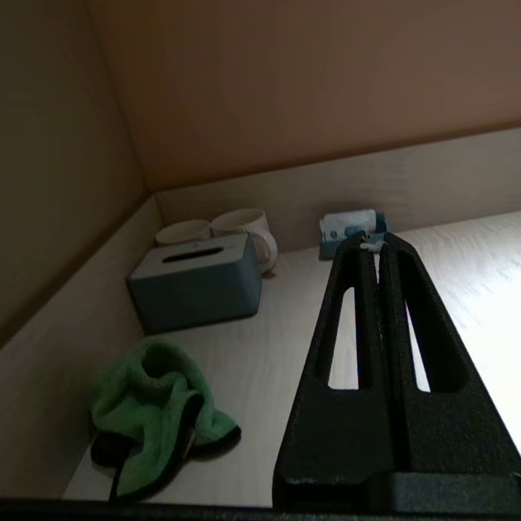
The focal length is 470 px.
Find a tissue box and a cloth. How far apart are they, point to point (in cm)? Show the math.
Tissue box: pixel (196, 283), depth ≈ 62.9 cm
Cloth: pixel (153, 404), depth ≈ 45.4 cm
Difference across the image ≈ 11.2 cm
Depth difference = 62.9 − 45.4 = 17.5 cm
Straight-line distance = √(difference across the image² + depth difference²) = √(11.2² + 17.5²) = 20.8 cm
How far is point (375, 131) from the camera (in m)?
0.785
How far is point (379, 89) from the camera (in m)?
0.755
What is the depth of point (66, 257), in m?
0.528
